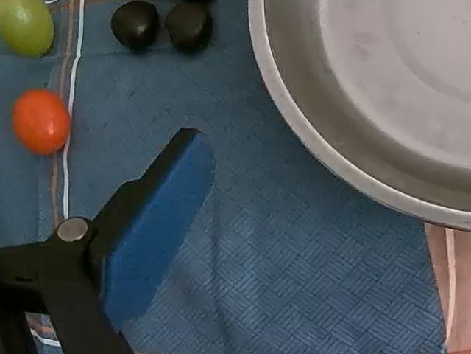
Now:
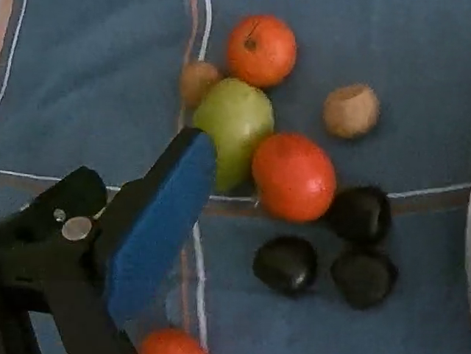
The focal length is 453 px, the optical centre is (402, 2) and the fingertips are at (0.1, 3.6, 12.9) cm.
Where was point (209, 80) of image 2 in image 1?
out of view
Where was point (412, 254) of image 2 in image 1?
[229, 13]
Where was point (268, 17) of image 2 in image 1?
out of view
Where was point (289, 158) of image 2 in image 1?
out of view
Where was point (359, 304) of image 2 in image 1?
[183, 48]
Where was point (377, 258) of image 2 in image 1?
[198, 6]
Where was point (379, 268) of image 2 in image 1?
[197, 12]
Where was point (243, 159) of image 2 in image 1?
out of view
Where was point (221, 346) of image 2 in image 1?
[81, 107]
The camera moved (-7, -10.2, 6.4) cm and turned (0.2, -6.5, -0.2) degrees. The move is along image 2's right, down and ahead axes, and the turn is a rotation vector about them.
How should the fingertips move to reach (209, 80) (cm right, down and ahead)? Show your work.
In image 1: out of view, so can't triangulate
Depth by eye ≈ 20.9 cm
Right of the camera ≈ -9.6 cm
Down from the camera ≈ 3.9 cm
Offset = (right, down, depth) - fingertips = (-9.6, 3.9, 20.9) - (0.1, 3.6, 12.9) = (-9.7, 0.3, 8.0) cm
Between the fingers? no
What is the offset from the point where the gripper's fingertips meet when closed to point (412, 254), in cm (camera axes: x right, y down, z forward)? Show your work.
In image 1: (229, 13)
Lens distortion: too large to triangulate
Depth by eye ≈ 17.3 cm
Right of the camera ≈ 0.4 cm
Down from the camera ≈ 10.8 cm
Offset = (right, down, depth) - fingertips = (0.4, 10.8, 17.3) - (0.1, 3.6, 12.9) = (0.3, 7.2, 4.4) cm
Between the fingers? no
